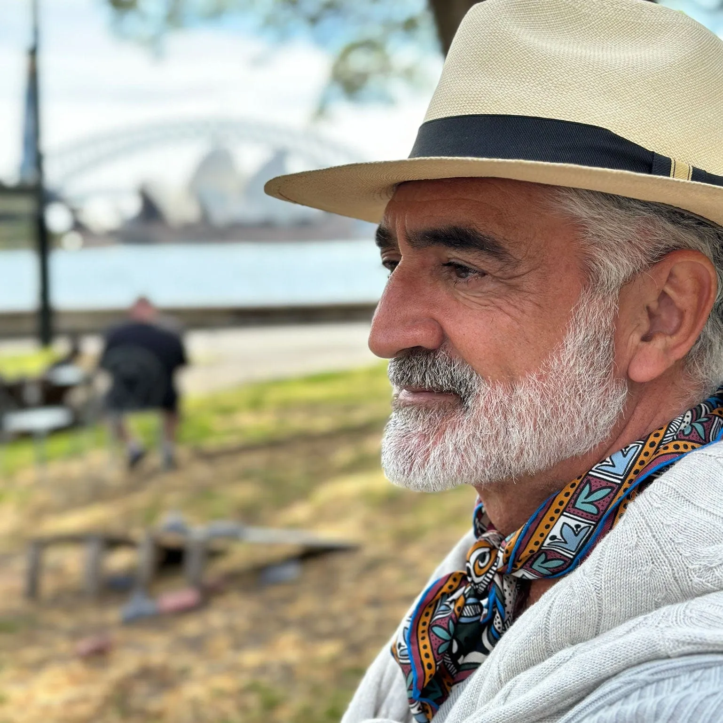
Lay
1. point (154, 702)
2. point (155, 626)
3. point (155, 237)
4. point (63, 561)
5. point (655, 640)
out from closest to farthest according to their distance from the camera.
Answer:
1. point (655, 640)
2. point (154, 702)
3. point (155, 626)
4. point (63, 561)
5. point (155, 237)

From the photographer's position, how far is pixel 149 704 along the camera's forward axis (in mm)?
4547

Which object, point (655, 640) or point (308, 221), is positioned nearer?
point (655, 640)

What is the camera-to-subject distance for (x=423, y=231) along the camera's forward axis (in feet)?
4.99

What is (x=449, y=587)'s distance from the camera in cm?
156

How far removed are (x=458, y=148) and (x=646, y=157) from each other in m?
0.31

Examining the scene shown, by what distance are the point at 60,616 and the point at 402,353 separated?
5333 mm

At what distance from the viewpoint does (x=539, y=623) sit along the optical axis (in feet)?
3.91

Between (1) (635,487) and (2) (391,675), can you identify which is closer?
(1) (635,487)

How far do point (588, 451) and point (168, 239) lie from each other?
120ft

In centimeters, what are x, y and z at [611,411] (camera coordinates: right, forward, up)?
(43, 144, -8)

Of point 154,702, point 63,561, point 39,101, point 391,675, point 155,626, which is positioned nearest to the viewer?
point 391,675

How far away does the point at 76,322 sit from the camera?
59.4 feet

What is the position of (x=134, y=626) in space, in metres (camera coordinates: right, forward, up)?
(-1.54, 5.73, -1.79)

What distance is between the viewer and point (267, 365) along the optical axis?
15.5m

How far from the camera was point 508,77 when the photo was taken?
1434mm

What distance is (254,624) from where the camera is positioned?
5.54 m

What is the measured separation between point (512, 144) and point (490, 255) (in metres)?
0.19

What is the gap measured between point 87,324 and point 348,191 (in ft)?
56.7

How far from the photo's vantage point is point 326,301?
21.8 meters

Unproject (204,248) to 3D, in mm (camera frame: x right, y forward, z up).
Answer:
(-7249, 39125, 5206)

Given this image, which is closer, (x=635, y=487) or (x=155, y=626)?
(x=635, y=487)

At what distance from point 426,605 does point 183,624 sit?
4497 mm
